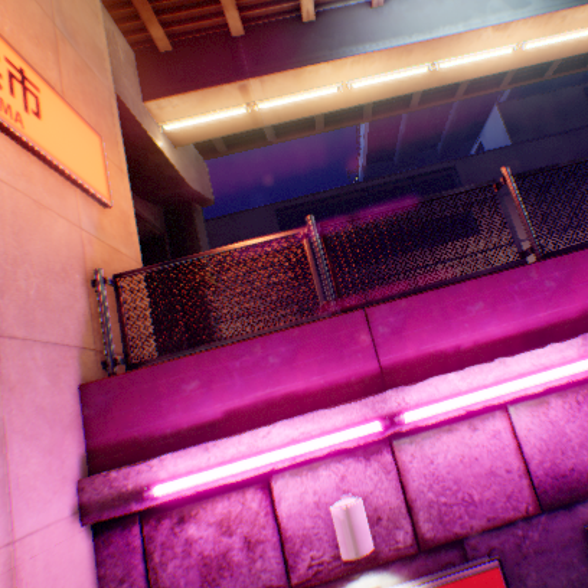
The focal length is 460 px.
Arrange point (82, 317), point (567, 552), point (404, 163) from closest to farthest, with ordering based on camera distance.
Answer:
point (567, 552) < point (82, 317) < point (404, 163)

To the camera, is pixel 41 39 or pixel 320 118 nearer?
pixel 41 39

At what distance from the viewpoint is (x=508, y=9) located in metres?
10.5

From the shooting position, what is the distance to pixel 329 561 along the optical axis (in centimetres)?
437

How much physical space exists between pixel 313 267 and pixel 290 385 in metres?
1.52

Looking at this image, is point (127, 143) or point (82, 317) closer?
point (82, 317)

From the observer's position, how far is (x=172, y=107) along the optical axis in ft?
37.5

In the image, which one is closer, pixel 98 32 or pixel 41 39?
pixel 41 39

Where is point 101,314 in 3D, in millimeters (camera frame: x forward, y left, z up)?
(5586, 2100, -207)

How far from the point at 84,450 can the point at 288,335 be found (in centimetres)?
220

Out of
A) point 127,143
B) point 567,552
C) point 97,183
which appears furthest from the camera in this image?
point 127,143

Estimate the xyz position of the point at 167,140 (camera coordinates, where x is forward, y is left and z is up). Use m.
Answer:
(12.40, 3.19, 4.05)

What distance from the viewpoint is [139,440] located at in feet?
15.9

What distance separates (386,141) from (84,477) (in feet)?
161

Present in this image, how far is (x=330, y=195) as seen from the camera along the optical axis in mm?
27083

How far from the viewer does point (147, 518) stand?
465 centimetres

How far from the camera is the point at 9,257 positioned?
175 inches

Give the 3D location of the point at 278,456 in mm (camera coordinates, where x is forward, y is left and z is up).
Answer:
(4315, 97, -1440)

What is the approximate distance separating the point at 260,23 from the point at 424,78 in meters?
4.56

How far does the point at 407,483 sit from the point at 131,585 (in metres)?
2.61

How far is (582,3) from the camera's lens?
10.3 meters

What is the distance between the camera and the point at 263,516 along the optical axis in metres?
4.51

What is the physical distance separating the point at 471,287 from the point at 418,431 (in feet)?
5.19
